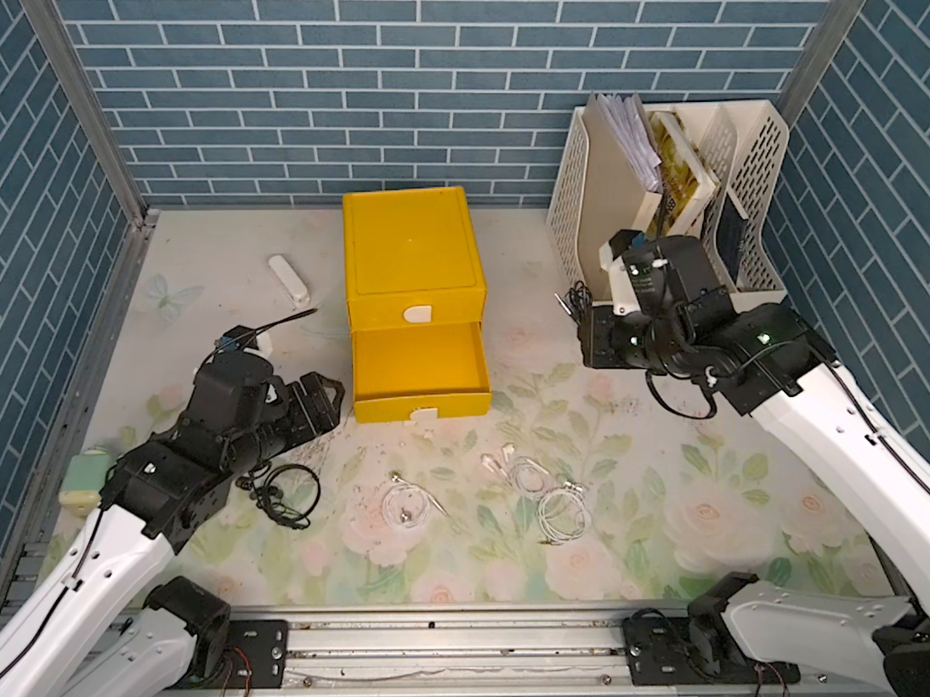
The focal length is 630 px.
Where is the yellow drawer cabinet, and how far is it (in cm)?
(415, 262), 86.4 cm
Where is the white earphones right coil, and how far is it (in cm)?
(563, 515), 85.7 cm
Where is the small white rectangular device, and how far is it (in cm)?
(293, 283), 108.3 cm
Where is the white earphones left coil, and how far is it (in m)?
(405, 503), 0.867 m
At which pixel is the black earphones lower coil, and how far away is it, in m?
(261, 495), 0.868 m
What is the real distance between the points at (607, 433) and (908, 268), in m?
0.458
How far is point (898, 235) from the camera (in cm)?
85.3
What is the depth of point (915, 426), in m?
0.824
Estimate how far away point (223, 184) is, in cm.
123.1
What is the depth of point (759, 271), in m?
1.072
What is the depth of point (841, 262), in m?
0.969
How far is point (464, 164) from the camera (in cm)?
118.6
